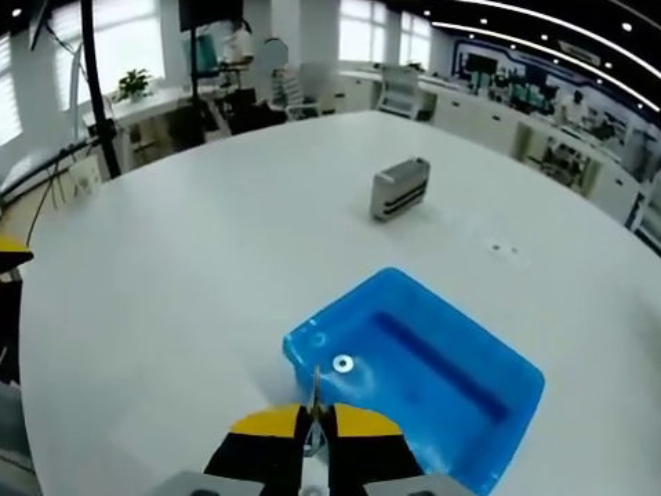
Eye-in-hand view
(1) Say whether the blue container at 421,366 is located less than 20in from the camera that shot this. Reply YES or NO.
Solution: YES
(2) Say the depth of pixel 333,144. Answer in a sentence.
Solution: Along the camera's viewing axis, pixel 333,144 is 26.2in out.
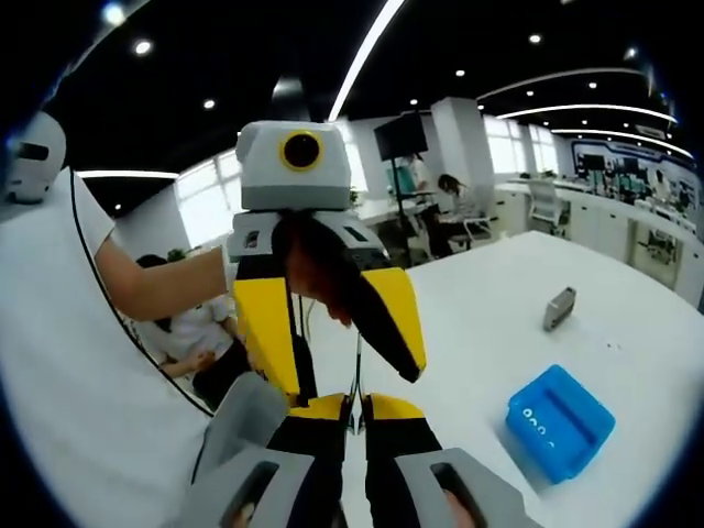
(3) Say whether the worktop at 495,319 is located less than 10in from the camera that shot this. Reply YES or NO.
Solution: NO
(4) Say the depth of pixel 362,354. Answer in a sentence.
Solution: Along the camera's viewing axis, pixel 362,354 is 19.3in out.
